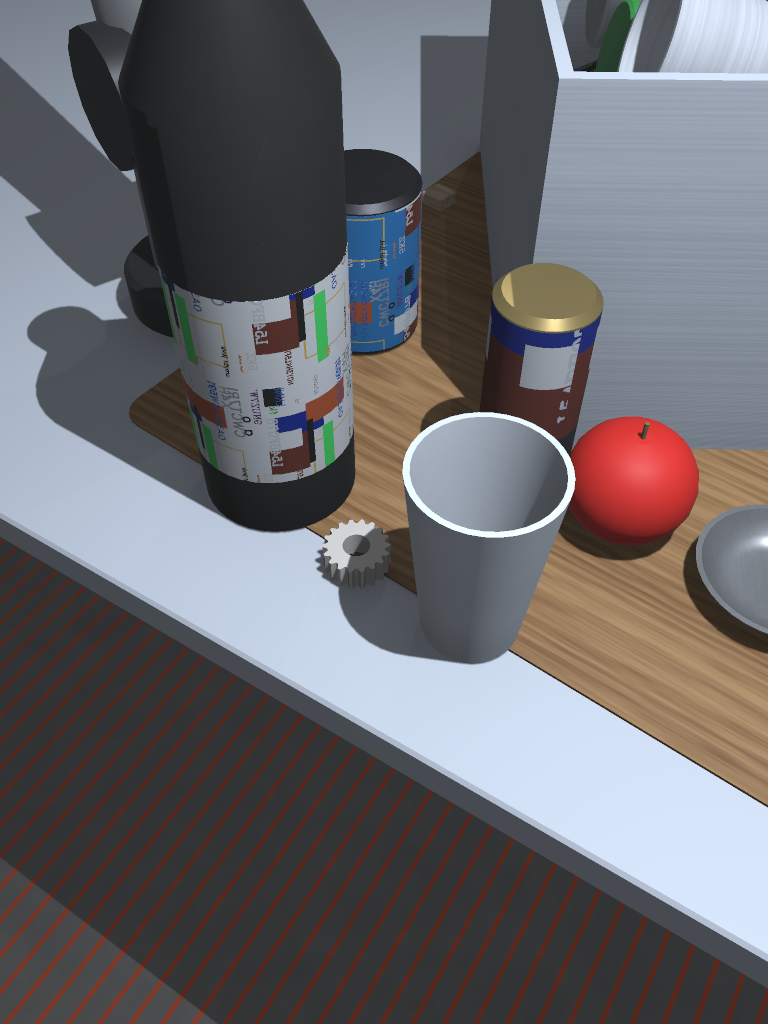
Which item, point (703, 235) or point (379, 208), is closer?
point (703, 235)

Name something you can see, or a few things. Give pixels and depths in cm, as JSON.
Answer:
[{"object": "block", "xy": [438, 197], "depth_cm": 71.6}, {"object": "gear", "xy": [356, 565], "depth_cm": 47.2}]

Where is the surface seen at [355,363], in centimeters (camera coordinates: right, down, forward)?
(-1.9, -9.9, 60.2)

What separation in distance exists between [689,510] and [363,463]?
187 millimetres

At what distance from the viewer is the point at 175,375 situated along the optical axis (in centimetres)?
59.4

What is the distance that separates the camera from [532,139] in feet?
1.52

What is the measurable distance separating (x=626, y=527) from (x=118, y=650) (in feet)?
4.05

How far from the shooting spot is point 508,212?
1.856ft

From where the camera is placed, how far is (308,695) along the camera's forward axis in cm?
44.4

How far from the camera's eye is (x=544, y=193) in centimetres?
42.6

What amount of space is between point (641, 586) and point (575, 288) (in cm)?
16.1

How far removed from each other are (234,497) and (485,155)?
409mm

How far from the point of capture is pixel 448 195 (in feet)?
2.36

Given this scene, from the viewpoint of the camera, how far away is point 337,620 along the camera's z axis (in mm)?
470

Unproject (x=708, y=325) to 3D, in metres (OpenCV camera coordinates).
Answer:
(0.172, -0.099, 0.480)

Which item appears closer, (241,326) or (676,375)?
(241,326)

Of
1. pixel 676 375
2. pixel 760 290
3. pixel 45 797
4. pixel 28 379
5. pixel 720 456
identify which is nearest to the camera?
pixel 760 290

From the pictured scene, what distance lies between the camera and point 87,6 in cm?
100.5
